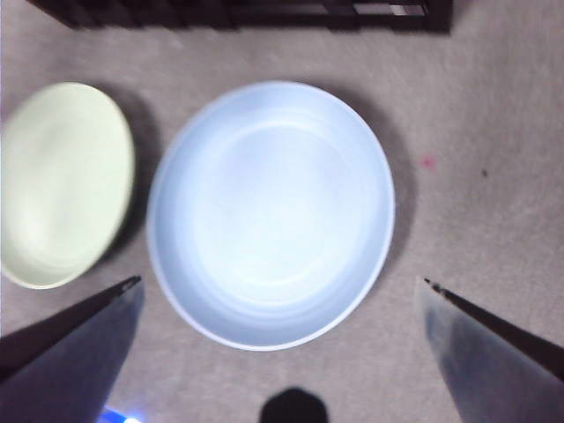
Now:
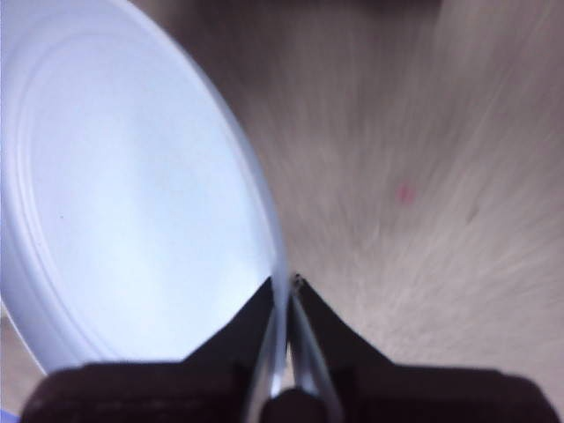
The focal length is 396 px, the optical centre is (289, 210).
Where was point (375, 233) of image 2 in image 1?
[405, 194]
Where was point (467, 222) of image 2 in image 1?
[482, 178]
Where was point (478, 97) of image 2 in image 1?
[483, 81]
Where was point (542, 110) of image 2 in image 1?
[534, 86]
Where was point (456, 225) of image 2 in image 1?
[474, 181]
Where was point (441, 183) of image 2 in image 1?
[458, 148]
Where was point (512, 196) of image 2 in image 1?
[518, 154]
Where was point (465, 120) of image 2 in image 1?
[474, 98]
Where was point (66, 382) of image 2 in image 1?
on the gripper
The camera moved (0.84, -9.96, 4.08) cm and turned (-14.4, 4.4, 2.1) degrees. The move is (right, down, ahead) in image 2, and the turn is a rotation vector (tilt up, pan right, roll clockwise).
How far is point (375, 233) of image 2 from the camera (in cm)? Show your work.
In image 1: (405, 194)
Lens distortion: small
Corrected for the turn = (405, 194) rotated by (14.4, -4.4, -2.1) degrees = (374, 89)
Disparity in y = 89 - 233 = -144 px
Pixels from centre = 89 - 210 = -121 px
Depth = (focal length * move down - pixels from centre * move ahead) / disparity = (396 * (-9.96) - (-121) * 4.08) / (-144) = (-3944.16 - (-493.68)) / (-144) = -3450.48 / (-144) = 24.0 cm
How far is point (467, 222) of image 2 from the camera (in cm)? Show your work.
In image 1: (482, 178)
Lens distortion: small
Corrected for the turn = (482, 178) rotated by (14.4, -4.4, -2.1) degrees = (452, 70)
Disparity in y = 70 - 222 = -152 px
Pixels from centre = 70 - 210 = -140 px
Depth = (focal length * move down - pixels from centre * move ahead) / disparity = (396 * (-9.96) - (-140) * 4.08) / (-152) = (-3944.16 - (-571.2)) / (-152) = -3372.96 / (-152) = 22.2 cm
